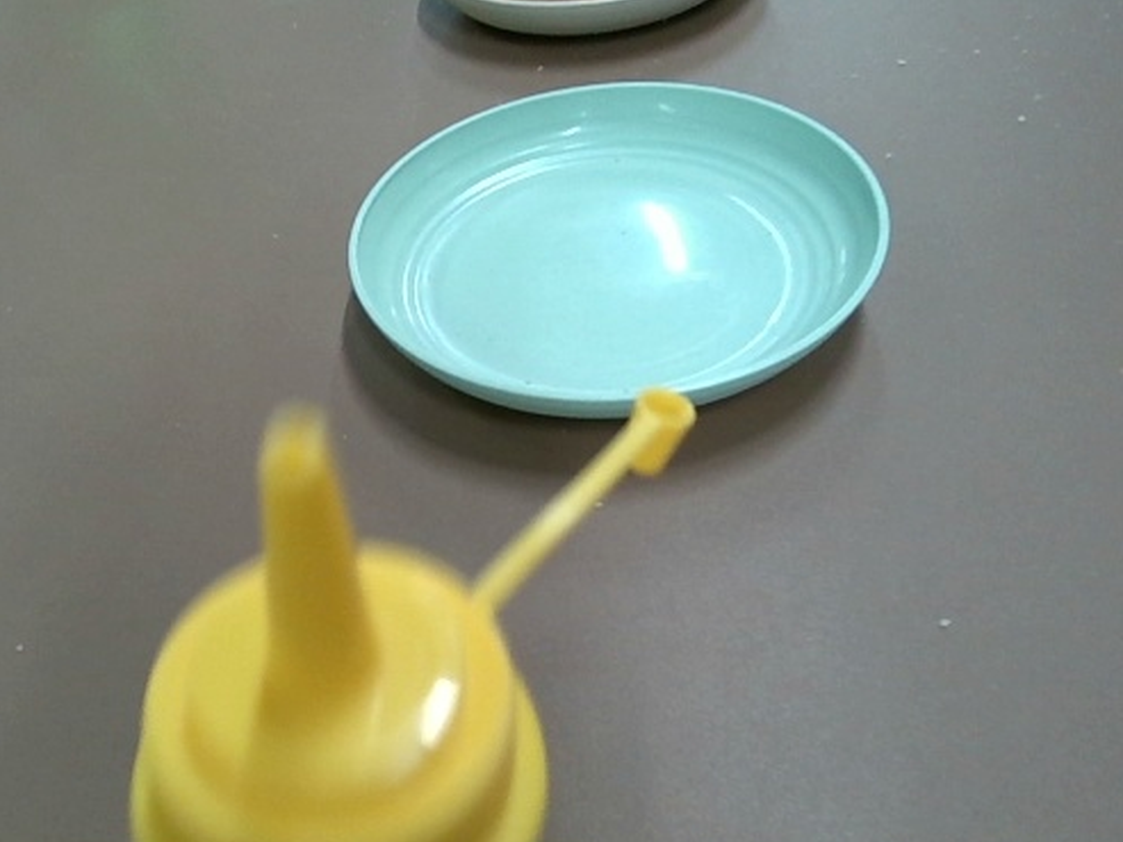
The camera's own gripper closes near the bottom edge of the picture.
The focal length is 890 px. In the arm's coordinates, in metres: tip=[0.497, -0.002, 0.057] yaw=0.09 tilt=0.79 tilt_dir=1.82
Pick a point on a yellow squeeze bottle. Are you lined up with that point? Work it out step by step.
Yellow squeeze bottle: at (340, 777)
Going straight down, the gripper lands at: (382, 829)
Gap right in the picture ~ 0.006 m (as if seen from straight overhead; perspective puts the point's pixel left of the landing spot)
Gap up in the picture ~ -0.011 m (as if seen from straight overhead; perspective puts the point's pixel above the landing spot)
Picture right, in the arm's axes = (cos(yaw), sin(yaw)) = (cos(0.09), sin(0.09)) = (0.996, 0.090)
Picture up, in the arm's axes = (-sin(yaw), cos(yaw)) = (-0.090, 0.996)
Move = gap right * picture right + gap up * picture up = 0.006 * (0.996, 0.090) + (-0.011) * (-0.090, 0.996) = (0.007, -0.010) m
New position = tip + move = (0.497, -0.002) + (0.007, -0.010) = (0.504, -0.012) m
Distance to move = sqrt(0.007**2 + (-0.010)**2) = 0.012 m
Lined up (within 0.02 m)? 0.012 < 0.02, so yes
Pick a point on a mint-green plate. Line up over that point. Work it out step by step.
Mint-green plate: at (579, 249)
Going straight down, the gripper lands at: (382, 829)
Gap right in the picture ~ 0.063 m
Gap up in the picture ~ 0.249 m
Picture right, in the arm's axes = (cos(yaw), sin(yaw)) = (cos(0.09), sin(0.09)) = (0.996, 0.090)
Picture up, in the arm's axes = (-sin(yaw), cos(yaw)) = (-0.090, 0.996)
Move = gap right * picture right + gap up * picture up = 0.063 * (0.996, 0.090) + 0.249 * (-0.090, 0.996) = (0.040, 0.254) m
New position = tip + move = (0.497, -0.002) + (0.040, 0.254) = (0.537, 0.252) m
Distance to move = sqrt(0.040**2 + 0.254**2) = 0.257 m
Lined up before the move (within 0.02 m)? 0.257 >= 0.02, so no
